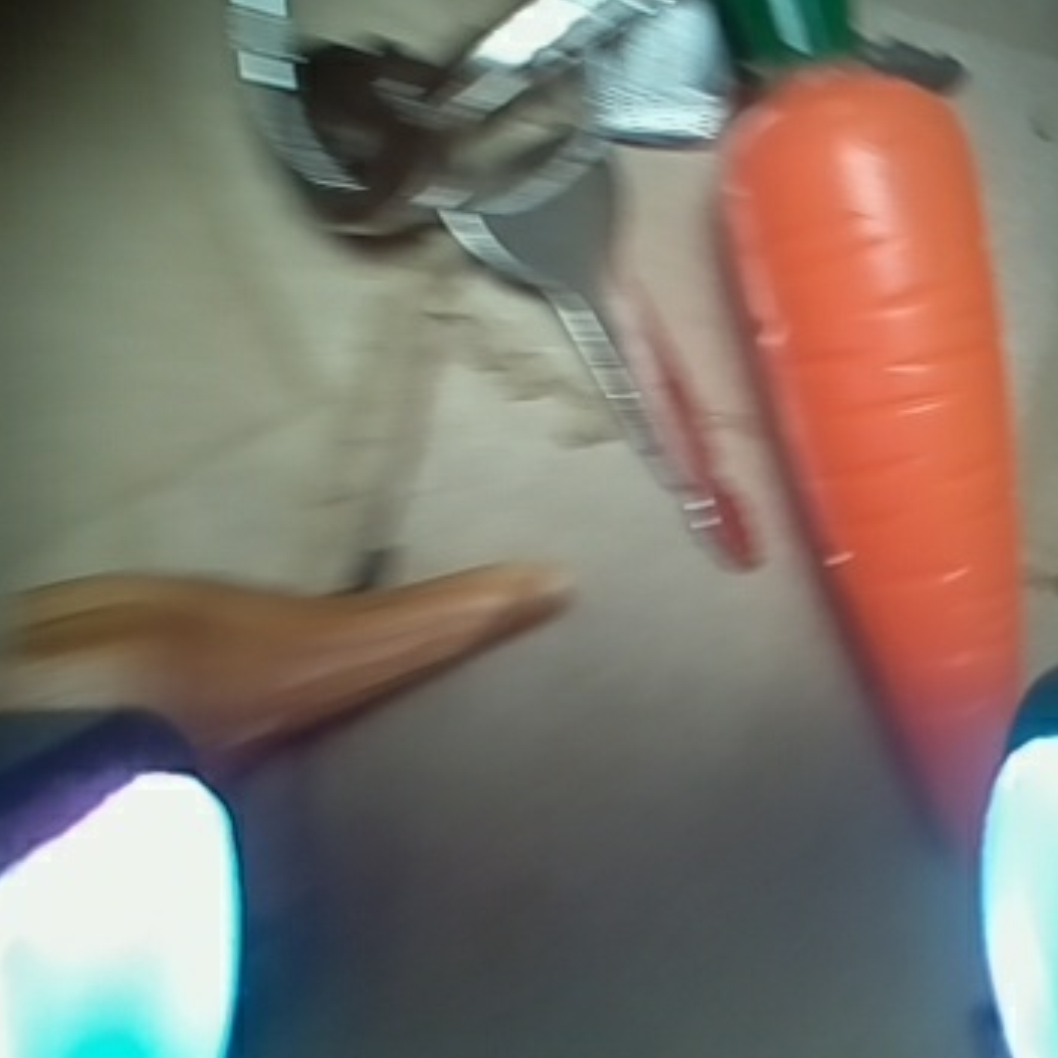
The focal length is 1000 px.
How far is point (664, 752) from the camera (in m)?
0.127
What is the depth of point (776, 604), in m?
0.127
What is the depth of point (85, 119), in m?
0.129
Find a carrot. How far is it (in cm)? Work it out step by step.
Position in the image: (851, 200)
Edge pixels: (757, 354), (994, 306)
Span in pixels = √((994 − 757)² + (354 − 306)²) = 242 px
Real span ≈ 2.7 cm
Depth = focal length × real span ÷ span in pixels = 1000 × 2.7 ÷ 242 = 11.2 cm
